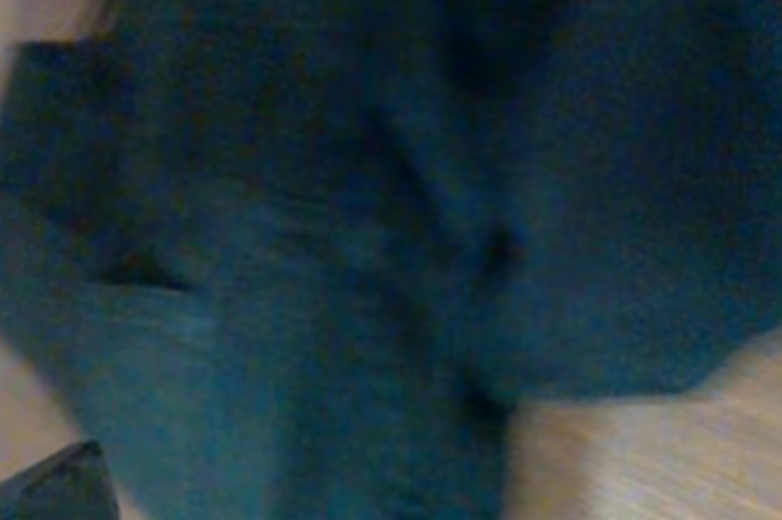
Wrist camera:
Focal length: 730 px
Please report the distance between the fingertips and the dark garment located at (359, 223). From the fingertips, the distance to the dark garment located at (359, 223) comes to 12.3 centimetres.
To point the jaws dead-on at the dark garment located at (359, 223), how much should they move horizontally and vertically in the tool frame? To line the gripper up with the dark garment located at (359, 223) in its own frame, it should move 3.2 centimetres to the left and 2.1 centimetres down.
